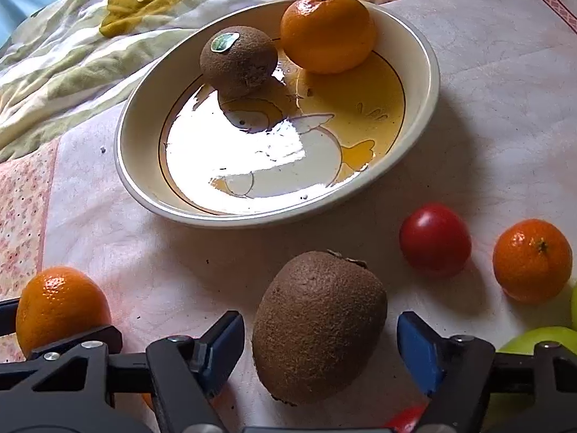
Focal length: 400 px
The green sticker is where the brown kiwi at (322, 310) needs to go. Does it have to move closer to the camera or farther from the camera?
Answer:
farther
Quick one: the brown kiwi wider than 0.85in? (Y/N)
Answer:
Y
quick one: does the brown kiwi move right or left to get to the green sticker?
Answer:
left
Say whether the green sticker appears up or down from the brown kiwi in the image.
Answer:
up
